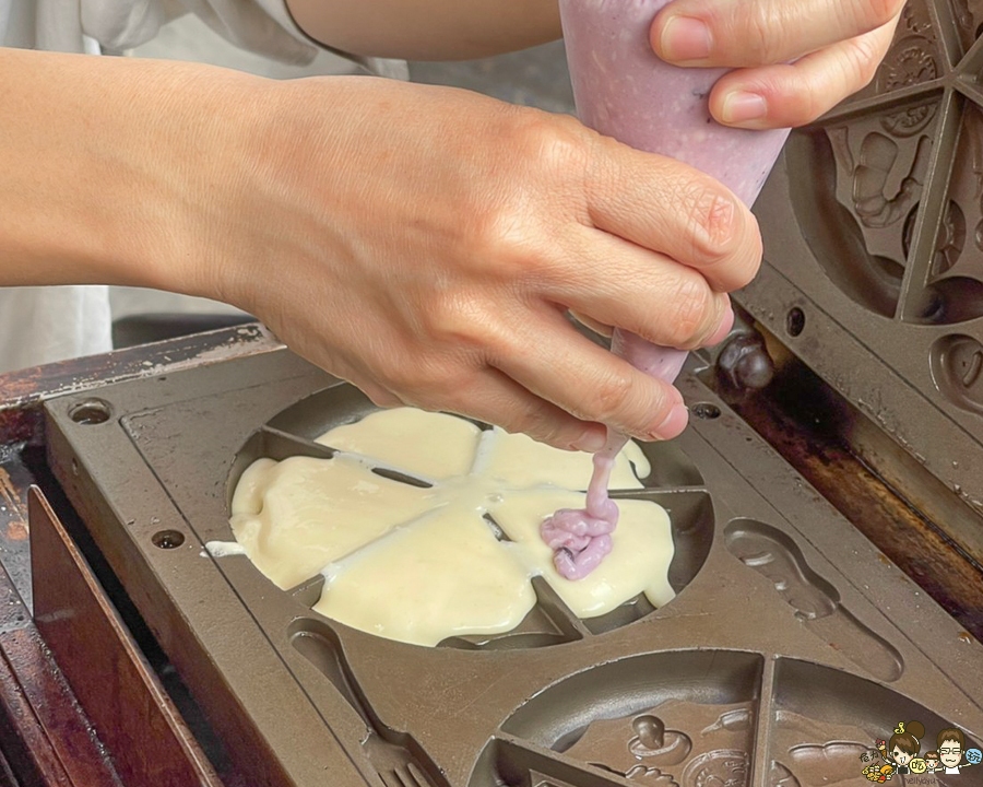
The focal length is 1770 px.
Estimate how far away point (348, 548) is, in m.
0.555
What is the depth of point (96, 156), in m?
0.489
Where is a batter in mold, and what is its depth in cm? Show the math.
Location: (439, 526)
Endpoints: (233, 513), (672, 542)
Size in the image = √((672 − 233)² + (542 − 513)²) = 440 px
True size ≈ 14.0 cm
Distance from the camera = focal length × true size ÷ size in the image = 1770 × 14.0 ÷ 440 = 56.3 cm
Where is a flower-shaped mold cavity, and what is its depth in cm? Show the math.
Location: (548, 601)
Endpoints: (240, 450), (699, 568)
Size in the image = √((699 − 240)² + (568 − 450)²) = 474 px
True size ≈ 15.5 cm
Distance from the camera = focal length × true size ÷ size in the image = 1770 × 15.5 ÷ 474 = 57.9 cm
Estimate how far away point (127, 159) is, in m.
0.487
